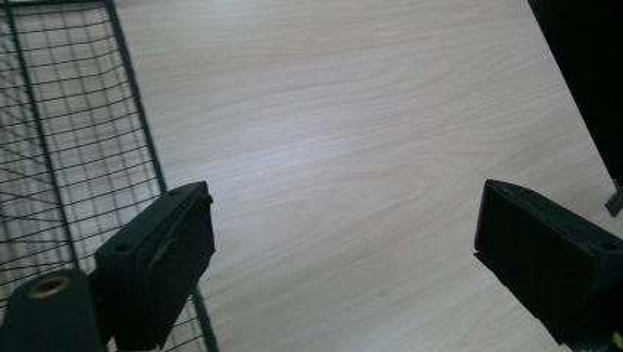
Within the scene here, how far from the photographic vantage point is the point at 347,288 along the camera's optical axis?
11.74 inches

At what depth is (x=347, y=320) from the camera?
11.50 inches

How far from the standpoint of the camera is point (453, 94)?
390 millimetres

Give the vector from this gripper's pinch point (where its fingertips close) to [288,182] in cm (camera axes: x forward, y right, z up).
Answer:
(19.0, -3.1, 0.1)

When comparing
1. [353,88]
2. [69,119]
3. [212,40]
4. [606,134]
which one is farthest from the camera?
[606,134]

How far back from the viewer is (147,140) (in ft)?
0.878

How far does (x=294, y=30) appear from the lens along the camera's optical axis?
1.122 feet

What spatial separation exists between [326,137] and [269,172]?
0.071 metres

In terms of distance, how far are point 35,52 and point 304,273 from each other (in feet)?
0.972

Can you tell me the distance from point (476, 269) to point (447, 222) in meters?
0.061

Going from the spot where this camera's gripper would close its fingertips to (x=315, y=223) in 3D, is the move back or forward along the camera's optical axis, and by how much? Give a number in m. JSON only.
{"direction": "forward", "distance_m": 0.189}

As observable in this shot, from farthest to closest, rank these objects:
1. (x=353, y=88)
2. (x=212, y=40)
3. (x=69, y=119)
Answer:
(x=353, y=88) → (x=212, y=40) → (x=69, y=119)

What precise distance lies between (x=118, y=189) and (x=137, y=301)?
0.773ft

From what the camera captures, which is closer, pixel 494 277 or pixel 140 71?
pixel 140 71

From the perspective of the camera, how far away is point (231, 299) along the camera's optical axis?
267 millimetres

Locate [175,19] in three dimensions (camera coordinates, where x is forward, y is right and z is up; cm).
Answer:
(30.5, -13.1, 15.1)

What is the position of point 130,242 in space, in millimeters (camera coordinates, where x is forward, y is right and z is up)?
(62, -36, -13)

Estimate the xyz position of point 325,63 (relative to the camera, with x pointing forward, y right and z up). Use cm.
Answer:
(34.4, 1.5, 12.2)

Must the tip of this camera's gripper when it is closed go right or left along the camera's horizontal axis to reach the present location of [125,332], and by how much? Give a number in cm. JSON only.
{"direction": "left", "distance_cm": 4.7}

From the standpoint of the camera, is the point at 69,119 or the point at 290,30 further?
the point at 290,30

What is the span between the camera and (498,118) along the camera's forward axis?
1.327 ft

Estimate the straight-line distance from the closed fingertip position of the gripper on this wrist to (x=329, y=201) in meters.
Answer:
0.199

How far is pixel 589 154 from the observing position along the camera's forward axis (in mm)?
442

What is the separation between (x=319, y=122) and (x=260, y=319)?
193mm

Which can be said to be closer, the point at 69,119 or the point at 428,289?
the point at 69,119

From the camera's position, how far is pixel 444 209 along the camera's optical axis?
35.0cm

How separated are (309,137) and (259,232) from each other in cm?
10.6
